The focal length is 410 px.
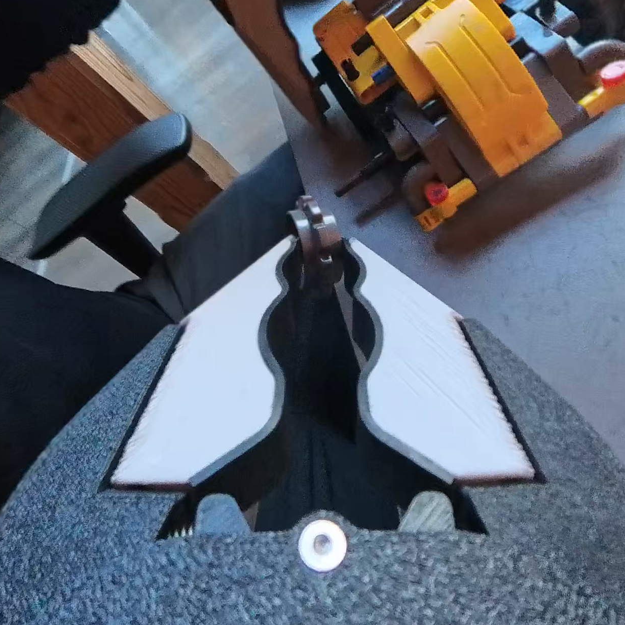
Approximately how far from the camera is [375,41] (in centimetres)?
14.9

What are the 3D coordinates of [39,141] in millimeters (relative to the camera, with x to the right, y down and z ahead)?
(-2031, -1293, 3033)

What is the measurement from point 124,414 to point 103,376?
0.234 m

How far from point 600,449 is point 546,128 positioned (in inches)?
4.31

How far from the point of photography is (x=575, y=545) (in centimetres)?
5.7

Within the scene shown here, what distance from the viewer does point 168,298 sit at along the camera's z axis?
0.388m

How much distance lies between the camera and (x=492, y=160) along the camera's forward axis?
0.136 meters

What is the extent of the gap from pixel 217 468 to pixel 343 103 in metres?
0.194

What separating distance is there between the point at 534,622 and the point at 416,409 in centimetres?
3.4

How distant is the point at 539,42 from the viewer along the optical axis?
131mm

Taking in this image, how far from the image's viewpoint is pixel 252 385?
0.265ft

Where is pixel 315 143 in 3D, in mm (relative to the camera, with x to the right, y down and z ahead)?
(2, -100, 233)

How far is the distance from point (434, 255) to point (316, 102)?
107mm

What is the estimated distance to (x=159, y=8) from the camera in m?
3.013

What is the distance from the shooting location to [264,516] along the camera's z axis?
27.2cm

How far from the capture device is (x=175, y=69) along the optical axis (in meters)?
2.304

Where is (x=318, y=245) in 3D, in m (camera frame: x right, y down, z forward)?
(0.002, -0.024, 0.140)
